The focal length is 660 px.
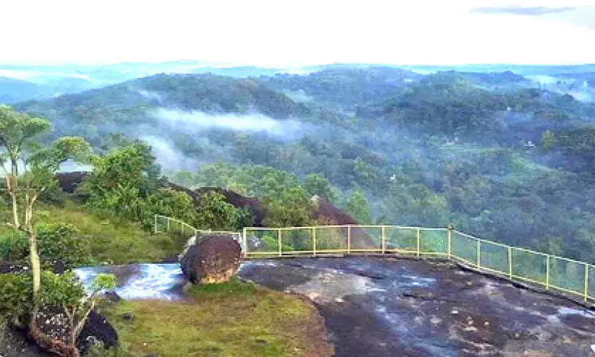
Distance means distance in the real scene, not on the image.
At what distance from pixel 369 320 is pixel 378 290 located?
283 cm

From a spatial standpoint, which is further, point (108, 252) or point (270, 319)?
point (108, 252)

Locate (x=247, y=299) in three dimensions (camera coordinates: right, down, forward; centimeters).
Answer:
(-178, 432, 2359)

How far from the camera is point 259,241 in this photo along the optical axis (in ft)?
109

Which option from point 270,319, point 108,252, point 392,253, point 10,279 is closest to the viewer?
point 10,279

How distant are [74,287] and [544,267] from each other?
31152 mm

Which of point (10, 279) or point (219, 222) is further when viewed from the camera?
point (219, 222)

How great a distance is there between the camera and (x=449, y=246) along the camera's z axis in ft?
91.9

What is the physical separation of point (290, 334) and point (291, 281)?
5107 mm

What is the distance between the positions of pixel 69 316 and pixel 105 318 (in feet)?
12.5

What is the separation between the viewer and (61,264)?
2219cm

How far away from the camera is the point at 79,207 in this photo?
44719mm

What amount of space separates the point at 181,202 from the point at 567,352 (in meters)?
30.0

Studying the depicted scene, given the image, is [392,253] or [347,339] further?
[392,253]

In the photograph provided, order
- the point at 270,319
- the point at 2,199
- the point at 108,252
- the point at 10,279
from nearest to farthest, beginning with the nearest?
the point at 10,279 < the point at 270,319 < the point at 108,252 < the point at 2,199

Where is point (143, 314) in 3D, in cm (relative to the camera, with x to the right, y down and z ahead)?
(-511, 450, 2197)

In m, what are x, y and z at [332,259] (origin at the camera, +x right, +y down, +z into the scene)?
(1.50, 3.51, 28.56)

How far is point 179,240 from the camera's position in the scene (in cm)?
3634

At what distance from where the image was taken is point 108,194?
4456 cm

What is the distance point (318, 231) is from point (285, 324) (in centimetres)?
1305

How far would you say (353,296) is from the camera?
23.7 meters

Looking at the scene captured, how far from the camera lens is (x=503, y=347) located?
759 inches

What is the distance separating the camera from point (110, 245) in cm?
3597
